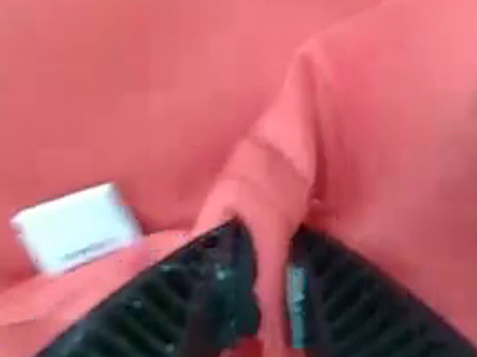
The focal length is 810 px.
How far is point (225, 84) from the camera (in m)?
0.152
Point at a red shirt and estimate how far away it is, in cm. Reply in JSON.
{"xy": [429, 61], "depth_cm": 14.8}
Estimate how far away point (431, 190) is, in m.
0.154
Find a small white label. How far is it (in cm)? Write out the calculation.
Location: (75, 229)
Opposite edges: (25, 248), (128, 207)
Apparent size = √((128 - 25)² + (248 - 207)²) = 111 px
Physical size ≈ 2.2 cm
Distance = focal length × physical size / apparent size = 810 × 2.2 / 111 = 16.1 cm
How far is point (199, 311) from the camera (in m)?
0.112
